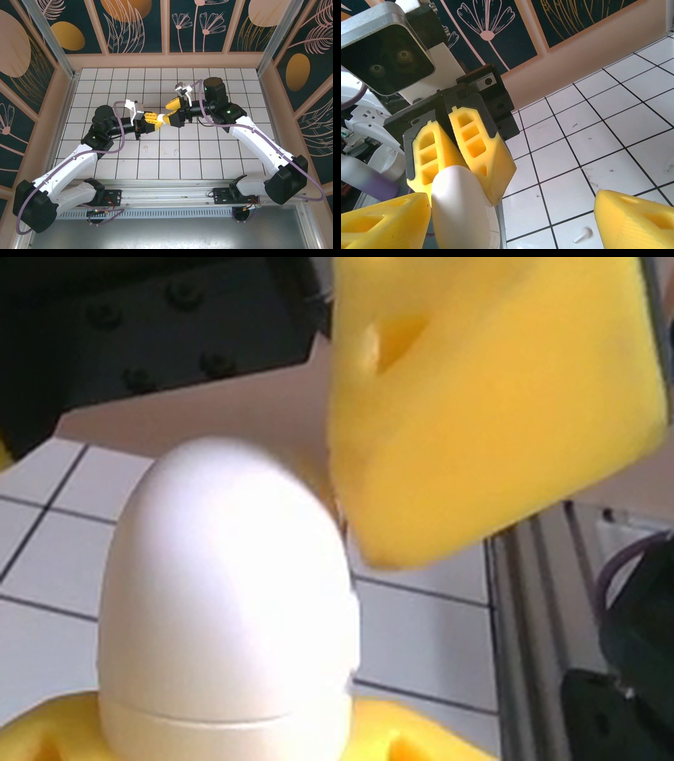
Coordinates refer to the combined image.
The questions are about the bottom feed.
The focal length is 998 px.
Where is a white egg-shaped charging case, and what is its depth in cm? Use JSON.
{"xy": [227, 629], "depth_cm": 7.4}
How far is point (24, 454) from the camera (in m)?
0.178
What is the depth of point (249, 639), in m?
0.074
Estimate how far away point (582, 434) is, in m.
0.092
